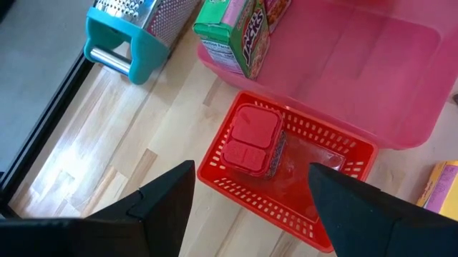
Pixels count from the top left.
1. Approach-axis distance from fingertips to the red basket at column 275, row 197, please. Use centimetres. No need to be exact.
It's 14 cm.
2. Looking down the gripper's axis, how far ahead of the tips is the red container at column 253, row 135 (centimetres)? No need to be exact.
Looks like 11 cm.
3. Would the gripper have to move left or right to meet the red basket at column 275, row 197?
Right, as far as I can tell.
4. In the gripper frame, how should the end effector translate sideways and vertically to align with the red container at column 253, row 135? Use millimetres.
Shift 11 mm to the right and 23 mm down.
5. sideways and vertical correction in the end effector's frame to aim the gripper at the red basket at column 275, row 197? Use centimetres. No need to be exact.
The alignment correction needed for the red basket at column 275, row 197 in the gripper frame is 4 cm to the right and 12 cm down.
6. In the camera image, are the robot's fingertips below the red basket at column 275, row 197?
No.
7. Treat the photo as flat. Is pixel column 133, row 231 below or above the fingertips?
Pixel column 133, row 231 appears below the fingertips in the photo.
